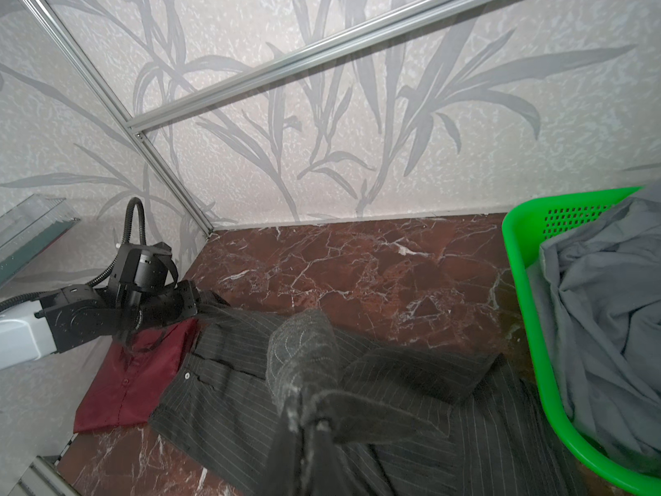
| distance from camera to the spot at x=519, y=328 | 48.0 cm |
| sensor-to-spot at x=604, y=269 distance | 45.7 cm |
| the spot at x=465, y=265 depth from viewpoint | 58.3 cm |
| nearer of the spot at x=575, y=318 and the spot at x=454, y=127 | the spot at x=575, y=318 |
